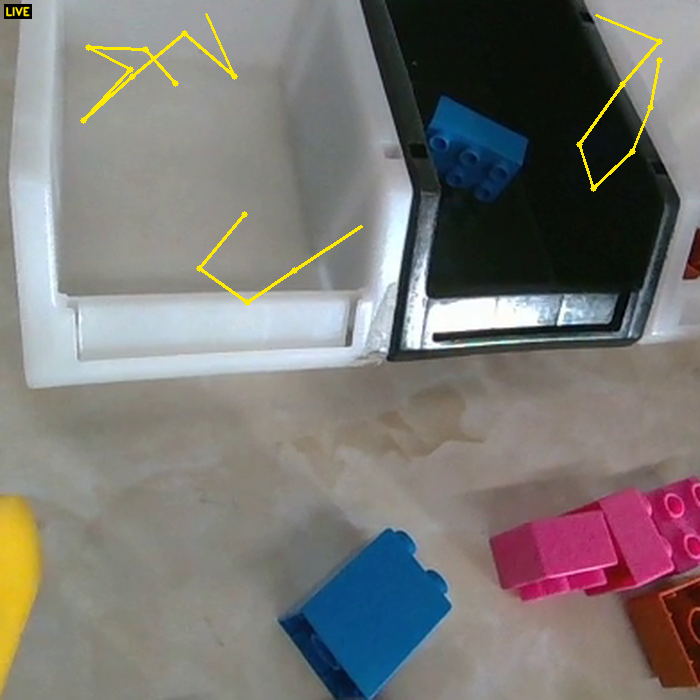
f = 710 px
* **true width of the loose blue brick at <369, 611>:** 3.3 cm
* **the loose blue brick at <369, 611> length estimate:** 4.9 cm
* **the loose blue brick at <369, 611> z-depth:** 21.1 cm
